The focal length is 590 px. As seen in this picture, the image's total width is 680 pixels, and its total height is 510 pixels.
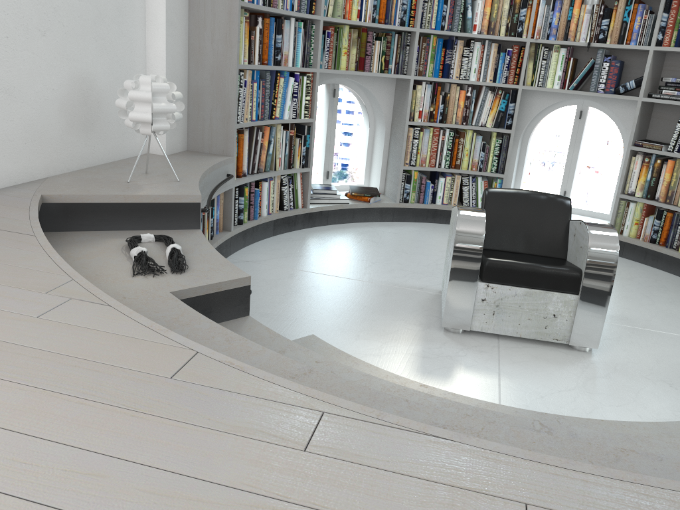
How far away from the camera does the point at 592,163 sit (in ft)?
92.1

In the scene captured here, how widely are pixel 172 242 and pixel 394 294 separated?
157 centimetres

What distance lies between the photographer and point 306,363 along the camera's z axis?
81.4 inches

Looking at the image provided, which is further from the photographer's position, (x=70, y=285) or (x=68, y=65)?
(x=68, y=65)

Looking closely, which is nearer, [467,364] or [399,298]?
[467,364]

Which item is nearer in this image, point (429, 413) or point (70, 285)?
point (429, 413)

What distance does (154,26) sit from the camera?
3.51 m

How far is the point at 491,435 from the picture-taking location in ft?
4.79

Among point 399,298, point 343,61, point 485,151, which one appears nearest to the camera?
point 399,298

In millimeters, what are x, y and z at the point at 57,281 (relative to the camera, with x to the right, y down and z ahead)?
(-820, 127, 1709)

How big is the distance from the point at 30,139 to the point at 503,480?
2.60 meters

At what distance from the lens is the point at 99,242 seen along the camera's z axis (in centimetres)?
257

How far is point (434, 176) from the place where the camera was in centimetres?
537

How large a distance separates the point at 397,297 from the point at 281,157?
1573 millimetres

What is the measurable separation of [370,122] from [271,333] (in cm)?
359

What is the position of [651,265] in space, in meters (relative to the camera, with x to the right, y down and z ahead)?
(2.48, 0.23, 4.69)

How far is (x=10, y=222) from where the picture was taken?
86.3 inches

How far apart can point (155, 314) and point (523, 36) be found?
13.6 ft

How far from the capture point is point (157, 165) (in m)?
3.42

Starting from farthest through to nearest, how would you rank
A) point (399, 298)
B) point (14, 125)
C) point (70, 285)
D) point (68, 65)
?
point (399, 298) → point (68, 65) → point (14, 125) → point (70, 285)

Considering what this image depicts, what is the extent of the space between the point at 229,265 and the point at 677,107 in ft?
13.2

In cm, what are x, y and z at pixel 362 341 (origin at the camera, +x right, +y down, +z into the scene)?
(12, 54, 302)

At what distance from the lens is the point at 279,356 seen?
1.75 meters
